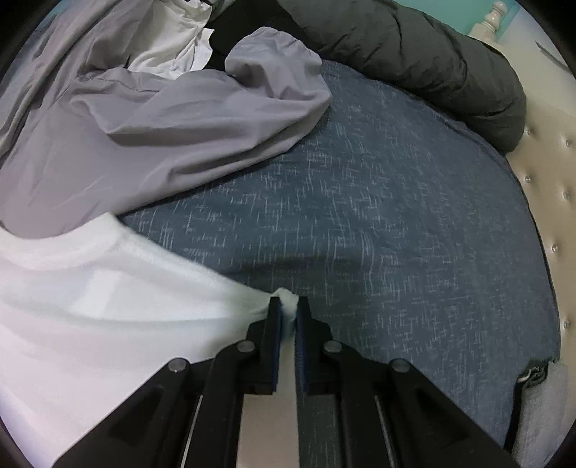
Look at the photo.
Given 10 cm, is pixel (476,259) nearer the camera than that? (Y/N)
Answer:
N
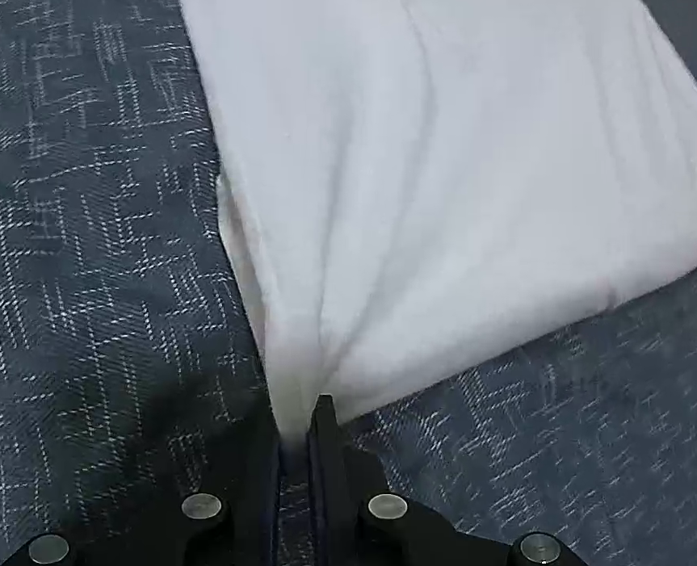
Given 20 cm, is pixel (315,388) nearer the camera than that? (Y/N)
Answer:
Y
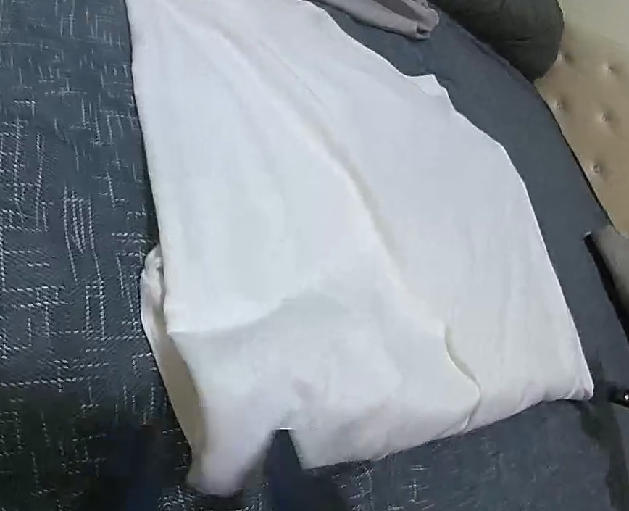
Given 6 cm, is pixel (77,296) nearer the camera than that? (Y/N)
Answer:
N
